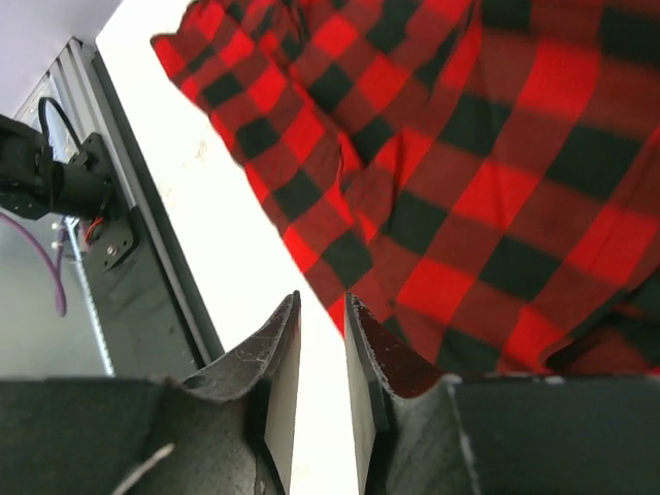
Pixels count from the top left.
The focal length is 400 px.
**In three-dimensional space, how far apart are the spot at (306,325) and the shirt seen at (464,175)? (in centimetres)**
about 17.6cm

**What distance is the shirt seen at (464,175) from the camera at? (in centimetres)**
about 27.7cm

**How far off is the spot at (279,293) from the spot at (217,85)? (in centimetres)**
about 22.9cm

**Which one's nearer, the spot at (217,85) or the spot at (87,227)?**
the spot at (217,85)

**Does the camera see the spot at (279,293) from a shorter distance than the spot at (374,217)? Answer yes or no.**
no

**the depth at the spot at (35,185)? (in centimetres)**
about 41.0cm

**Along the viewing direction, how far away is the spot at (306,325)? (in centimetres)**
about 34.6cm

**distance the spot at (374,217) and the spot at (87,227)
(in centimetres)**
about 40.6cm

